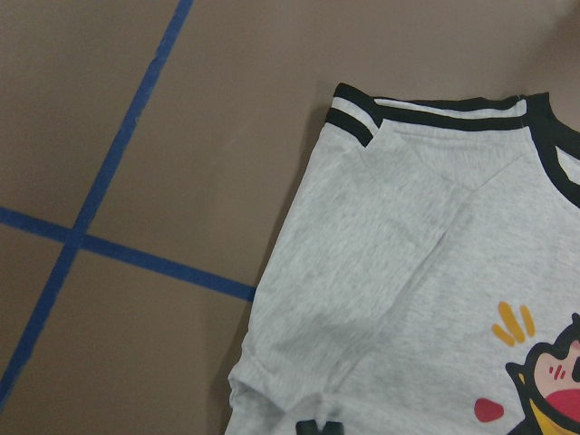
The spot at pixel (356, 254): more than 40 cm from the lens or not? True or false?
False.
Along the viewing direction, how far away is the spot at pixel (431, 237) in centimeters? Use a full sentence.
The camera is separated from the spot at pixel (431, 237) by 32.4 cm.
Find the distance between the spot at pixel (281, 206) and the camera. Measure in centimeters. Use a full sentence.
From the lens, the spot at pixel (281, 206) is about 31.0 cm away.
How long would a straight line from the spot at pixel (431, 237) to the spot at pixel (356, 254) be in centimeters? Use a full sentence.
The spot at pixel (356, 254) lies at a distance from the spot at pixel (431, 237) of about 6.6 cm.
Looking at this photo, what's the depth of the spot at pixel (175, 152) in centimeters? Use a full sentence.
From where the picture was taken, the spot at pixel (175, 152) is about 30.4 cm away.
distance camera the spot at pixel (207, 40)
Measure in centimeters. Use a full sentence.
The distance between the camera and the spot at pixel (207, 40) comes out to 33.3 cm.
Give the depth of the spot at pixel (246, 376) relative to the camera. Measure in centimeters. Use a full sentence.
The spot at pixel (246, 376) appears at a camera distance of 26.8 cm.
